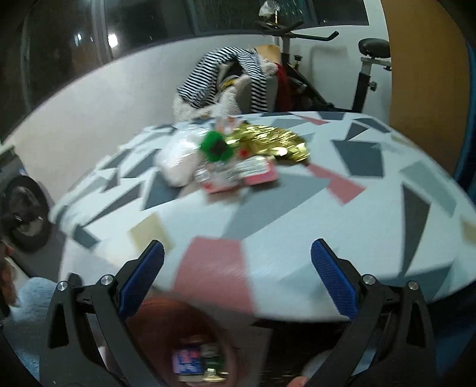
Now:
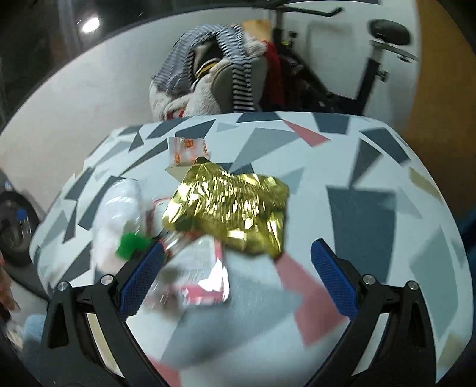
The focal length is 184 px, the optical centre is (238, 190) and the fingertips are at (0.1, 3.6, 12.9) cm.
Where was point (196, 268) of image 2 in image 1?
[251, 168]
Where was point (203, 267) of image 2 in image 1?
[256, 167]
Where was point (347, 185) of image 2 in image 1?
[344, 139]
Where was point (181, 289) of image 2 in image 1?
[243, 178]
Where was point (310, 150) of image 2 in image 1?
[317, 126]
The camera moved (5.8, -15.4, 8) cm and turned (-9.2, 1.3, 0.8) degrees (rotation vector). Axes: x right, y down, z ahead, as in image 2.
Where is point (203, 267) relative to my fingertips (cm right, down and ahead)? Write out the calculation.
Match in image 1: (256, 167)
Lens distortion: small
Corrected for the turn = (256, 167) rotated by (9.2, -1.3, -0.8) degrees = (252, 136)
Disparity in y = 136 - 267 = -131 px
Pixels from centre = 136 - 190 = -54 px
Depth = (focal length · move down - pixels from centre · move ahead) / disparity = (184 · (-15.4) - (-54) · 8) / (-131) = (-2833.6 - (-432)) / (-131) = -2401.6 / (-131) = 18.3 cm
Right of the camera ≈ -3.8 cm
Down from the camera ≈ 8.2 cm
From the fingertips = (right, down, depth) - fingertips = (-3.8, 8.2, 18.3) - (0.1, 3.6, 12.9) = (-3.9, 4.6, 5.4) cm
Between the fingers? no
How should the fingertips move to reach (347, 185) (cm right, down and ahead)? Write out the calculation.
Match in image 1: (344, 139)
Lens distortion: too large to triangulate
Estimated depth ≈ 23.0 cm
Right of the camera ≈ 15.6 cm
Down from the camera ≈ -0.8 cm
From the fingertips = (right, down, depth) - fingertips = (15.6, -0.8, 23.0) - (0.1, 3.6, 12.9) = (15.5, -4.4, 10.1) cm
Between the fingers? no
